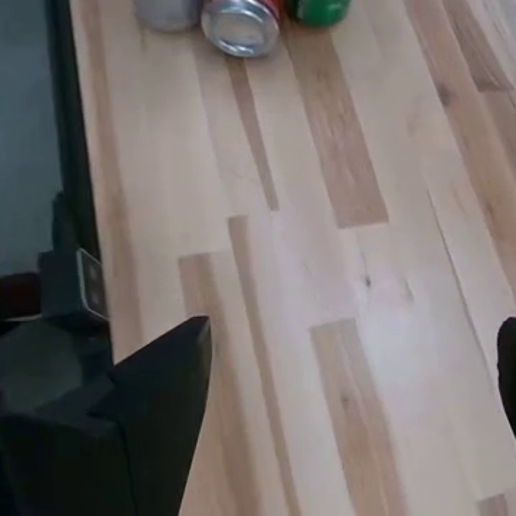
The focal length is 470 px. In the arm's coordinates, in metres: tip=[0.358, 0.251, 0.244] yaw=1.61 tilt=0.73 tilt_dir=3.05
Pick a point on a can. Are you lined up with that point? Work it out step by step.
Can: at (241, 22)
Going straight down, the gripper lands at: (289, 405)
Gap right in the image ~ -0.051 m
Gap up in the image ~ 0.303 m
Image right, in the arm's axes = (cos(yaw), sin(yaw)) = (cos(1.61), sin(1.61)) = (-0.039, 0.999)
Image up, in the arm's axes = (-sin(yaw), cos(yaw)) = (-0.999, -0.039)
Move = gap right * image right + gap up * image up = -0.051 * (-0.039, 0.999) + 0.303 * (-0.999, -0.039) = (-0.301, -0.063) m
Target = tip + move = (0.358, 0.251) + (-0.301, -0.063) = (0.057, 0.188) m
Distance to move = sqrt((-0.301)**2 + (-0.063)**2) = 0.308 m
Lined up (within 0.02 m)? 0.308 >= 0.02, so no
